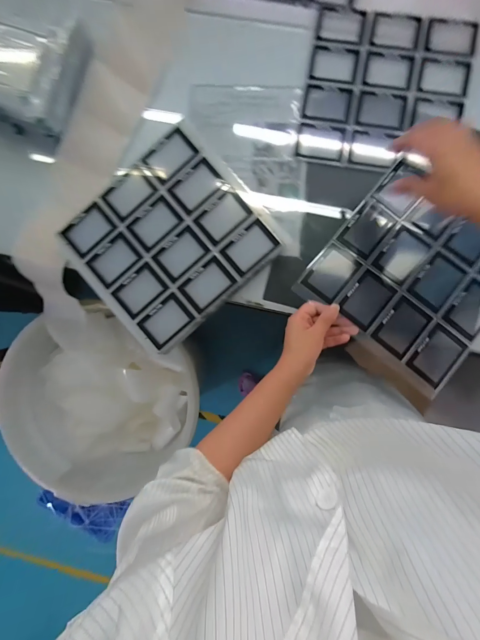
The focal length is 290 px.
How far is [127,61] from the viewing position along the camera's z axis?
1.659ft

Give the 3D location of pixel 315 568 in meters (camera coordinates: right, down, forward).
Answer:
(0.043, 0.143, 0.168)

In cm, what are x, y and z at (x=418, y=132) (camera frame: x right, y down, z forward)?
(22.0, -23.0, 35.9)

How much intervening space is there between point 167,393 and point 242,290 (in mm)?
519

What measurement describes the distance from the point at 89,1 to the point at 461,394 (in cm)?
121.3

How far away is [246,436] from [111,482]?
0.75m

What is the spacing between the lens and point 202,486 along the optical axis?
31.8 centimetres

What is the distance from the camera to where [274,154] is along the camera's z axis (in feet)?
1.73

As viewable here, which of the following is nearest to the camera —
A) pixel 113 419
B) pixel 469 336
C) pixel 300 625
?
pixel 300 625

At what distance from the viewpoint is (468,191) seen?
0.32 m

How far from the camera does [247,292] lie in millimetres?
532

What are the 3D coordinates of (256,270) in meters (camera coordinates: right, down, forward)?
(0.028, -0.083, 0.487)

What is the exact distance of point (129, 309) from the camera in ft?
1.63

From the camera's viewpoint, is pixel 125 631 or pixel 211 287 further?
pixel 211 287

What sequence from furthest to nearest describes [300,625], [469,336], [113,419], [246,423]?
[113,419], [469,336], [246,423], [300,625]

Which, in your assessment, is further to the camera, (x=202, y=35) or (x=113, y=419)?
(x=113, y=419)

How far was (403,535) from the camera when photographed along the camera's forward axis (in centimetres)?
18.9

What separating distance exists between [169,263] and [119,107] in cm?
29.9

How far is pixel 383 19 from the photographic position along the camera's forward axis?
50.4 cm

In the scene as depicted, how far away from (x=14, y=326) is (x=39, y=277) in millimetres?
801

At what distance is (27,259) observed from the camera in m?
0.57

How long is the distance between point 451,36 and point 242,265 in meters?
0.54

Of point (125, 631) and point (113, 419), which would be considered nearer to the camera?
point (125, 631)
